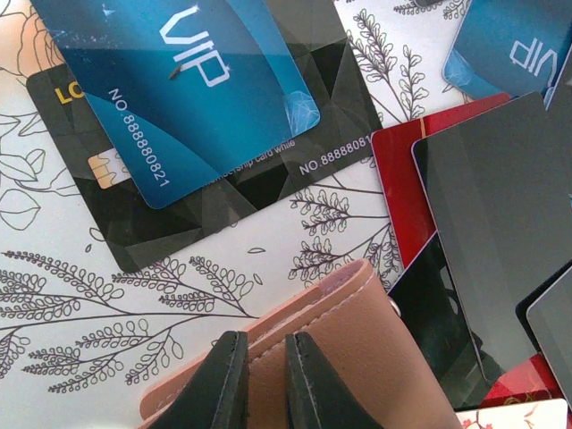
depth at the blue VIP card at (193, 80): 10.0 cm.
farther of the spot at (158, 144) and the spot at (379, 219): The spot at (379, 219).
distance from camera to the tan card holder at (354, 357): 10.2 cm.
depth reading for the spot at (58, 347): 9.2 cm.
the blue VIP card at (193, 80)–the black card at (237, 196) distance: 3.2 cm.
farther object (the spot at (549, 172) | the spot at (85, 27)): The spot at (549, 172).
estimated depth of the black card at (237, 196): 10.6 cm.
camera depth of the spot at (27, 364): 9.0 cm.
